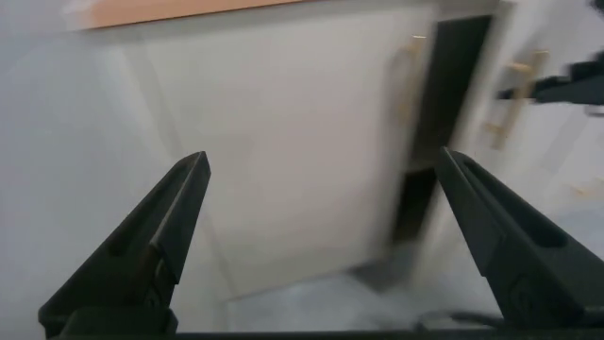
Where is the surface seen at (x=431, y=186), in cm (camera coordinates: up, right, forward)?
(-2.8, 29.6, 69.9)

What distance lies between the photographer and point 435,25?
43.4 cm

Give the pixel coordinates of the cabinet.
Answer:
(283, 142)

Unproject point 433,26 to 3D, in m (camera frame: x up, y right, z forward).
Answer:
(0.210, 0.188, 0.436)

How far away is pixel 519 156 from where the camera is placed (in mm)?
694

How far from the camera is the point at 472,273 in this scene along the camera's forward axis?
3.066 feet

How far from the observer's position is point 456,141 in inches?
23.88

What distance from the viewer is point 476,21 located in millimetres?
443

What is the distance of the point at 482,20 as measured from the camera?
1.457 feet

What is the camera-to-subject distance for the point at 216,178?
526 mm

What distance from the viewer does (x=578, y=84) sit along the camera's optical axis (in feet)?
1.28

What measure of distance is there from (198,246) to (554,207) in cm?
101.4
